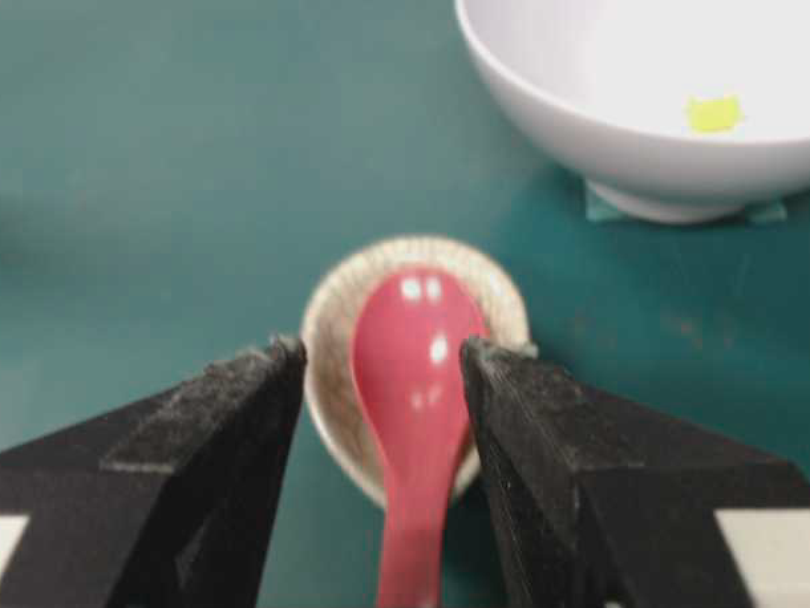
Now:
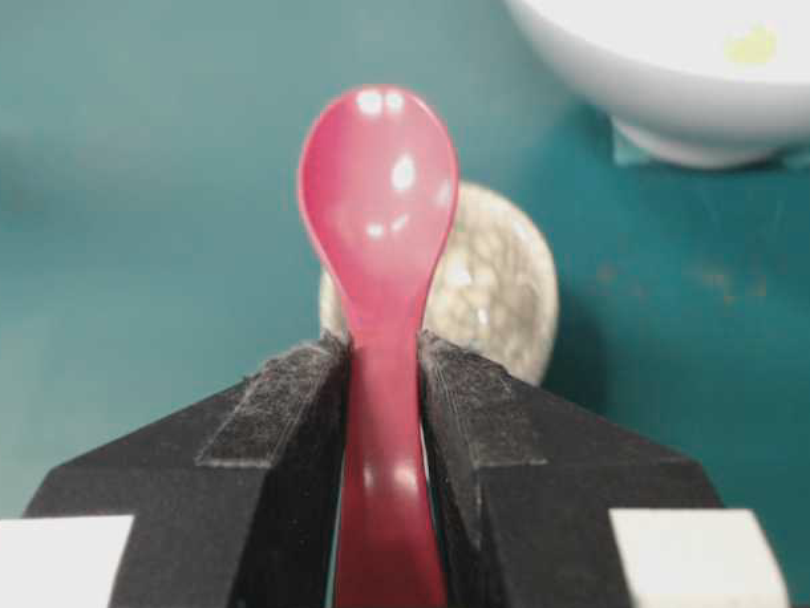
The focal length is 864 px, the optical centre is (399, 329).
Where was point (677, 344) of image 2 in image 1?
[649, 390]
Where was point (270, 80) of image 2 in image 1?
[254, 146]
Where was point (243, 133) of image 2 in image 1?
[228, 195]
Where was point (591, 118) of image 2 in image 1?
[562, 179]
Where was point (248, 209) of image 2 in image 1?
[232, 266]
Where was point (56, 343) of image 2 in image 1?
[40, 396]
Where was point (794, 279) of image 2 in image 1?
[761, 326]
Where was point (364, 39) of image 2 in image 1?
[345, 107]
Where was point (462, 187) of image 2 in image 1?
[437, 241]
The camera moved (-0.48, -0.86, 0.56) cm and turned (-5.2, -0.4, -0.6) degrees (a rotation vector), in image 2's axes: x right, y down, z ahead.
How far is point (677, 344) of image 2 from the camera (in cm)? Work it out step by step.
Match in image 1: (649, 390)
Lens distortion: small
With the camera's turn undone = (649, 390) rotated by (5.2, 0.4, 0.6) degrees = (655, 314)
Disparity in y = 314 - 344 = -30 px
Pixels from centre = 314 - 329 = -15 px
Depth = (focal length * move down - pixels from centre * move ahead) / disparity = (864 * (-0.86) - (-15) * 0.56) / (-30) = (-743.04 - (-8.4)) / (-30) = -734.64 / (-30) = 24.5 cm
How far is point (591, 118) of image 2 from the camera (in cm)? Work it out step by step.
Match in image 1: (562, 179)
Lens distortion: small
With the camera's turn undone = (562, 179) rotated by (5.2, 0.4, 0.6) degrees = (574, 98)
Disparity in y = 98 - 118 = -20 px
Pixels from centre = 98 - 329 = -231 px
Depth = (focal length * move down - pixels from centre * move ahead) / disparity = (864 * (-0.86) - (-231) * 0.56) / (-20) = (-743.04 - (-129.36)) / (-20) = -613.68 / (-20) = 30.7 cm
